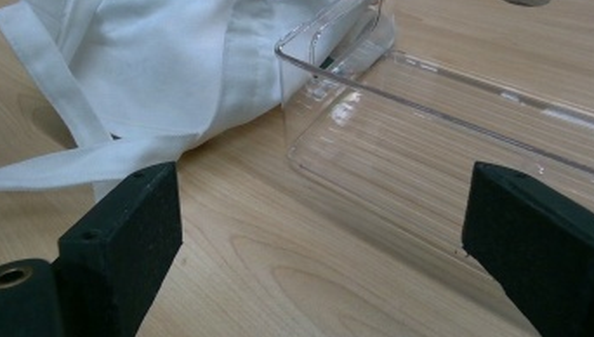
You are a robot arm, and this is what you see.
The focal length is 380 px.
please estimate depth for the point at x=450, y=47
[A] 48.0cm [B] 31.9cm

B

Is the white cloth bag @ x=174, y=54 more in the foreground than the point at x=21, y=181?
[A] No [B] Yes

A

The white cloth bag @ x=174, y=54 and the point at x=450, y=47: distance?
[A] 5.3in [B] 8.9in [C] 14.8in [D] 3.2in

B

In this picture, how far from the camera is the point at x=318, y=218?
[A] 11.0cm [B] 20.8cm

B

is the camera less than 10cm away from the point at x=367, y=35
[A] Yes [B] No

B

